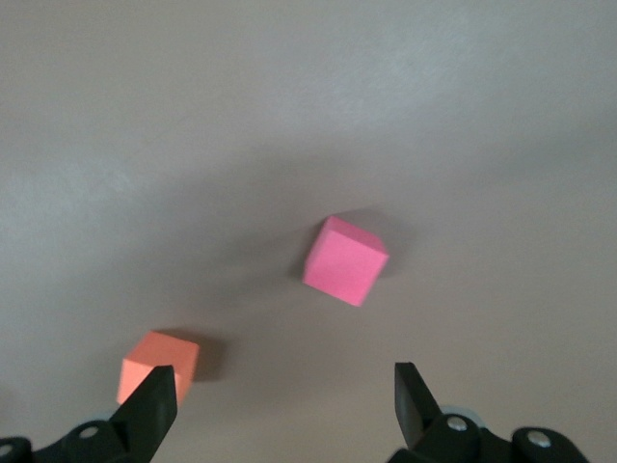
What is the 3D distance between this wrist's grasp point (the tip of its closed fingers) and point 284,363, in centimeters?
31.3

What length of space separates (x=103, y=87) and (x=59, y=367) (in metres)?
0.356

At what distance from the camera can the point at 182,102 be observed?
37.9 cm

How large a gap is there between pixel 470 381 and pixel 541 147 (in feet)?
0.928

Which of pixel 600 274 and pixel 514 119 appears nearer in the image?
pixel 514 119

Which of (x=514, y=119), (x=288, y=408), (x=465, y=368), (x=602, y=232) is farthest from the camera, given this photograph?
(x=288, y=408)

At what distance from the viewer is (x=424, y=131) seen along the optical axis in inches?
14.79

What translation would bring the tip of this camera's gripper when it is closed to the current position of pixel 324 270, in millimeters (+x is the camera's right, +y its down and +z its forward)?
(24, -24, 194)

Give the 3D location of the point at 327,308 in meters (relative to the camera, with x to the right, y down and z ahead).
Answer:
(0.019, 0.088, 0.436)

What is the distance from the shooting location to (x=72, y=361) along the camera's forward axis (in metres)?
0.474

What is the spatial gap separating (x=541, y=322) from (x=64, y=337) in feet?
1.896

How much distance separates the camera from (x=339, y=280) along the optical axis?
14.18 inches

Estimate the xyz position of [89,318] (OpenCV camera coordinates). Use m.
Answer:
(-0.273, 0.106, 0.456)

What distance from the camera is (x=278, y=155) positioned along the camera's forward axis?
1.280 feet

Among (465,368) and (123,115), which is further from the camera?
(465,368)

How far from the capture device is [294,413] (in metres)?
0.481

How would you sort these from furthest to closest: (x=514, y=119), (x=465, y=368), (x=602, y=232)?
(x=465, y=368) → (x=602, y=232) → (x=514, y=119)

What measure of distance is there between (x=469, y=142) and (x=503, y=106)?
4.5cm

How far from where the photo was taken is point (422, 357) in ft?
1.470

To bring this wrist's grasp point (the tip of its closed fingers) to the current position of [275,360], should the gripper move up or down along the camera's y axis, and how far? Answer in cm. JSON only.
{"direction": "down", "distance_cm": 9.7}

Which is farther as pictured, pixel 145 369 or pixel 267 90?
pixel 145 369

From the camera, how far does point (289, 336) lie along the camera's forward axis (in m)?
0.449

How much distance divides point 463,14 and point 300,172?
0.212 metres

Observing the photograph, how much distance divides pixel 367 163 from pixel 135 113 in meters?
0.246

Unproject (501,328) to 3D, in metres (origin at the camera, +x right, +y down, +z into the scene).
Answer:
(0.222, 0.111, 0.431)

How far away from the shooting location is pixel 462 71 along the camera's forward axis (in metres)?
0.356

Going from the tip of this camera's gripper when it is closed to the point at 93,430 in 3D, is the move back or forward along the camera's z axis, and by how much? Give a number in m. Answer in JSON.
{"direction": "back", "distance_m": 0.062}
